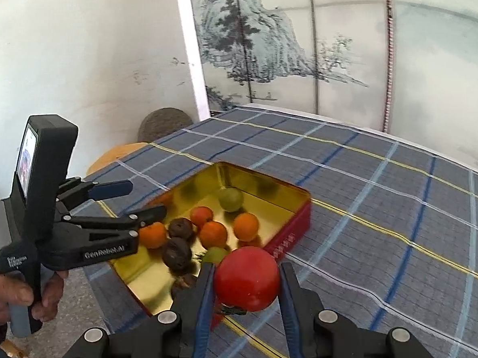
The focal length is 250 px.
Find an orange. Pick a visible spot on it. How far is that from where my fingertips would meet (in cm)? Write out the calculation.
Where the fingertips would meet: pixel (248, 275), depth ≈ 12.9 cm
Orange: pixel (212, 235), depth ≈ 29.2 cm
Ahead = object depth - fingertip depth = 29.2 - 12.9 = 16.3 cm
Right of the fingertips ≈ -4.1 cm
Down from the fingertips ≈ -0.2 cm
Straight-line distance = √(ahead² + right² + down²) = √(16.3² + (-4.1)² + (-0.2)²) = 16.8 cm
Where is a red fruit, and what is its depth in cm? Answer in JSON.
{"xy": [246, 279], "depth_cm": 10.1}
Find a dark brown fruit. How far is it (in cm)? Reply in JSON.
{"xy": [181, 228], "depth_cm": 32.6}
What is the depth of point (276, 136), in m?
0.580
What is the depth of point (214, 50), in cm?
148.3
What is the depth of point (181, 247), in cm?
28.6
